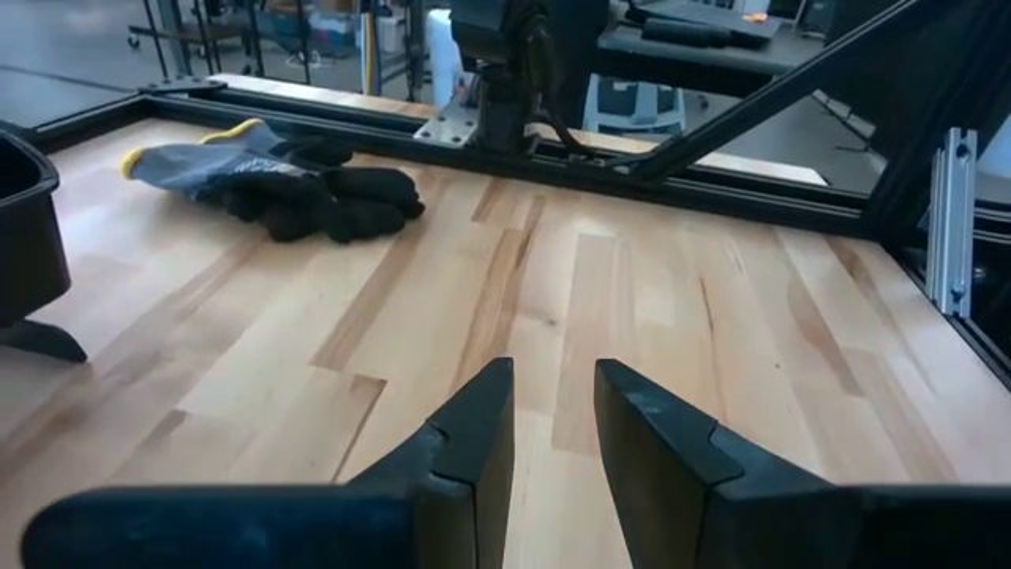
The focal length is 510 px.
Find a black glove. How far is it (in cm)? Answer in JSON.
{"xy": [285, 177], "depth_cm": 35.8}
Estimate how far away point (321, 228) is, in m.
0.362
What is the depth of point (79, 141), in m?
0.446
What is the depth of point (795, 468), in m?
0.061
